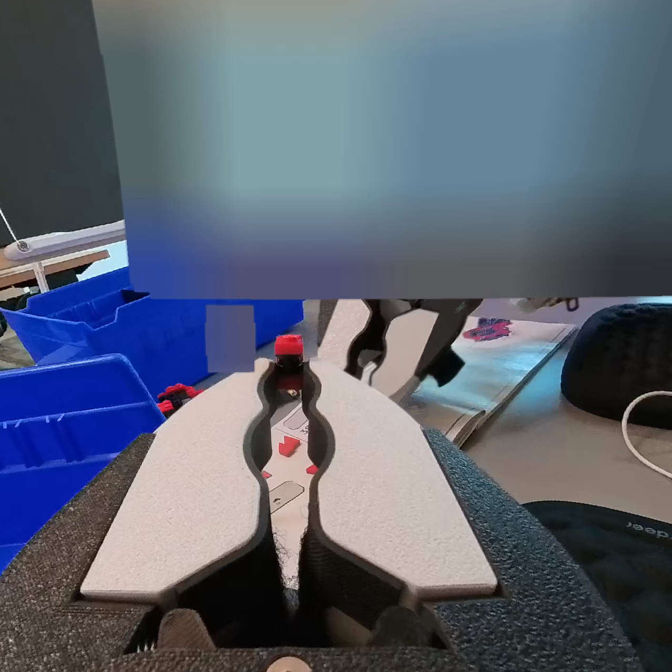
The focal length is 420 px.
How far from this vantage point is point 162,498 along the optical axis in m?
0.07

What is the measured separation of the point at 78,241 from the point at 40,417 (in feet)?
1.27

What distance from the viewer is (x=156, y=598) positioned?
55mm

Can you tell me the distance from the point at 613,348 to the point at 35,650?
0.37m

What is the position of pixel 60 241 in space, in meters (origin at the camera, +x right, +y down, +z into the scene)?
(-0.326, -0.106, 0.479)

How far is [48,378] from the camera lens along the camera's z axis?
18.5 cm

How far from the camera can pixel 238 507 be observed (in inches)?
2.83

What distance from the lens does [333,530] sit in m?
0.07

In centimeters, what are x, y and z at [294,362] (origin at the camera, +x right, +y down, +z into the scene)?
(-1.4, 1.0, 12.8)

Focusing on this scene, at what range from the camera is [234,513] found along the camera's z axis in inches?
2.78

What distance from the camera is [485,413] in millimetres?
290

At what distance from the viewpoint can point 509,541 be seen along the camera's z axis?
7.0 cm

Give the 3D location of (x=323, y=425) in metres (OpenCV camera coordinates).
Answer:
(-0.004, 0.022, 0.096)

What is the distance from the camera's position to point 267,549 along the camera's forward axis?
7.1cm

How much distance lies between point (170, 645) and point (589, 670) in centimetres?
5.5
